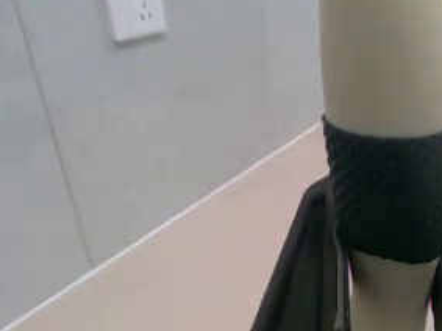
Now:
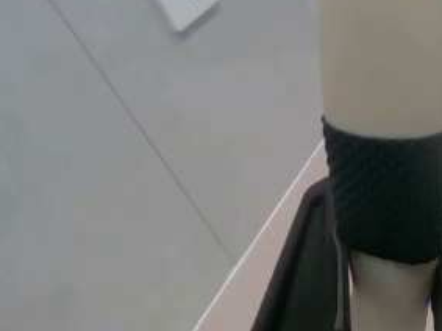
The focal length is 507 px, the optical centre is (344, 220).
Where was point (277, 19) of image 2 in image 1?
[213, 67]
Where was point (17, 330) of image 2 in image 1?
out of view
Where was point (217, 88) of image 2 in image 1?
[136, 101]
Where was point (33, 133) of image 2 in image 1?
out of view
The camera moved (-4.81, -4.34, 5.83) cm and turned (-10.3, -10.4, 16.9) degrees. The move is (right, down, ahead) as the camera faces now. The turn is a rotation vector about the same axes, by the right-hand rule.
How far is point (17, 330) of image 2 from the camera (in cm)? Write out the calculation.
Same point in image 1: out of view, so can't triangulate
Estimated depth ≈ 40.2 cm
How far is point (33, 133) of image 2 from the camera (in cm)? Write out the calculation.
Same point in image 1: out of view, so can't triangulate
Estimated depth ≈ 40.5 cm
